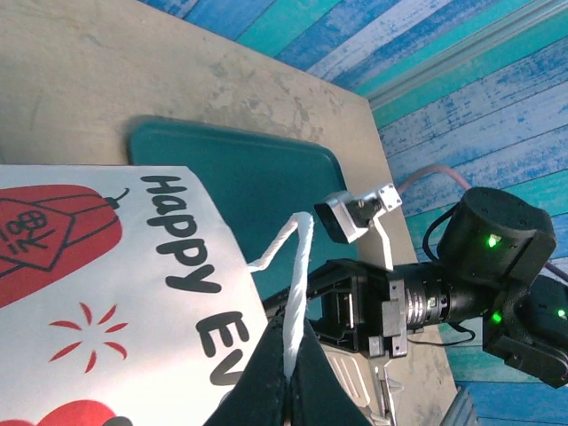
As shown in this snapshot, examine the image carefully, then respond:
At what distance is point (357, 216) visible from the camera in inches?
11.14

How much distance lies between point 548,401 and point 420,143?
60.7 centimetres

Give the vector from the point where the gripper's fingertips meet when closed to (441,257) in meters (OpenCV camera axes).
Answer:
(0.133, 0.005, 0.200)

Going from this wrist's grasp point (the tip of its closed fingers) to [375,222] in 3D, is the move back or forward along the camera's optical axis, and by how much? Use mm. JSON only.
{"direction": "forward", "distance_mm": 189}

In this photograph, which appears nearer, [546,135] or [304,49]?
[304,49]

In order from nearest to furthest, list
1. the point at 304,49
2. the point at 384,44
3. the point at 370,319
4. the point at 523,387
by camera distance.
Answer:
the point at 370,319
the point at 304,49
the point at 384,44
the point at 523,387

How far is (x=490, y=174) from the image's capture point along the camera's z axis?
74.3 centimetres

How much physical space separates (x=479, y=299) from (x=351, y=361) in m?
0.254

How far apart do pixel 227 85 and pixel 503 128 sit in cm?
59.7

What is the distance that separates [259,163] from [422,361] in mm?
507

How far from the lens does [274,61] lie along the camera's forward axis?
0.580 metres

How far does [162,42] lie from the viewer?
0.406 m

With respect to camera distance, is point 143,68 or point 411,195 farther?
point 411,195

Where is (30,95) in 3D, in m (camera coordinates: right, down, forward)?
(-0.210, -0.097, 0.282)

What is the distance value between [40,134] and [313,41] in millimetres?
475

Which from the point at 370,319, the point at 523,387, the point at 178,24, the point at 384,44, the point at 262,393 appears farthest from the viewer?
the point at 523,387

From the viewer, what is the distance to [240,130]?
1.477 feet

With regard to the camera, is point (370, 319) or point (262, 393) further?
point (370, 319)

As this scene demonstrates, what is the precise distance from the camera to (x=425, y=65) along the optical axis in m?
0.790

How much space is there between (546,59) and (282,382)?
86.9cm

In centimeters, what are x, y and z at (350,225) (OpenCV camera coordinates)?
(5.3, 1.0, 28.4)

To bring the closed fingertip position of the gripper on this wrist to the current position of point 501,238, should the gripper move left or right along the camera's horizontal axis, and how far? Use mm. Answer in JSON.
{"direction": "right", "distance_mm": 160}

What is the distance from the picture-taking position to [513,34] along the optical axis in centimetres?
70.1

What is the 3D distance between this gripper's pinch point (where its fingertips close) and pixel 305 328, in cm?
1.5

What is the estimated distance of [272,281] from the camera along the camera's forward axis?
419mm

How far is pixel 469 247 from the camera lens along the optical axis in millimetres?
270

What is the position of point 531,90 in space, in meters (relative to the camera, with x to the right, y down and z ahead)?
(0.498, -0.248, 0.694)
